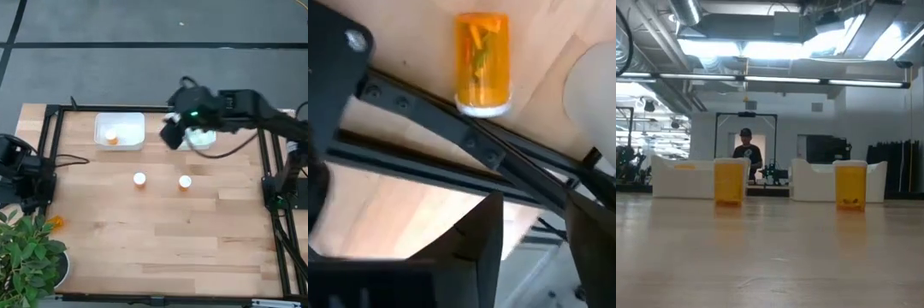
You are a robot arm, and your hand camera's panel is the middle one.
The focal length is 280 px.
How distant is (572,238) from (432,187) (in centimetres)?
20.9

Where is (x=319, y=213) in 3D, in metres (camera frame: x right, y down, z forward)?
(-0.038, 0.016, 0.081)

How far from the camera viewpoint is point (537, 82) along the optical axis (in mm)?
262

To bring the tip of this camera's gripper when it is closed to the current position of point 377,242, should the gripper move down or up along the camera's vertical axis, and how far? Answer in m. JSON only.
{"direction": "down", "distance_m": 0.071}

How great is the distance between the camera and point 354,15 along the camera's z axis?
0.19 metres

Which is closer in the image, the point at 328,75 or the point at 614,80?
the point at 328,75

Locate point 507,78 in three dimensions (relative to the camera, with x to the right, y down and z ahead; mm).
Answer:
(36, -58, 212)

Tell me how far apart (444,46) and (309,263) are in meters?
0.20

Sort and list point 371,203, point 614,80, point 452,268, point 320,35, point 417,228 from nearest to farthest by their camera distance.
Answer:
point 452,268 → point 320,35 → point 614,80 → point 371,203 → point 417,228

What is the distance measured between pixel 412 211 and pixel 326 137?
0.413ft

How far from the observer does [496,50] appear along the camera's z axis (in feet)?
0.66

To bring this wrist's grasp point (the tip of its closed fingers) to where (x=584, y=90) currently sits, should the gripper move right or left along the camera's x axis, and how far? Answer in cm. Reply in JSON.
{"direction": "right", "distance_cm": 8.9}

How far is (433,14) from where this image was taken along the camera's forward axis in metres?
0.20

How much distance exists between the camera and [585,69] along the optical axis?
0.831 feet

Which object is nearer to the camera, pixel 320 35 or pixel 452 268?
pixel 452 268

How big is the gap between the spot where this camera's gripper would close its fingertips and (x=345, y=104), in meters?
0.14

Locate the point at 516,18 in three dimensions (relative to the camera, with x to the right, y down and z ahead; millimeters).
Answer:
(44, -110, 220)

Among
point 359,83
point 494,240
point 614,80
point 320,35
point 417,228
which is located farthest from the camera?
point 417,228

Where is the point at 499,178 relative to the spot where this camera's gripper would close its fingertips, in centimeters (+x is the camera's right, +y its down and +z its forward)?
(1.4, 0.7, 19.4)

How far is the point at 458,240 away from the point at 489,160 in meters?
0.15

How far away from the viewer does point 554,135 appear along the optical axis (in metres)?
0.31

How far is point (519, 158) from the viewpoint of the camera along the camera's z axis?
214mm

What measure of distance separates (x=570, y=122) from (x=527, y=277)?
2333 millimetres

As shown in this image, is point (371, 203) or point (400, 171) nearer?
point (400, 171)

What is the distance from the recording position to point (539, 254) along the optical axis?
2.18 meters

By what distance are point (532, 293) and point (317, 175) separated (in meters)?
2.87

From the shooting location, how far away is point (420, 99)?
20.8 centimetres
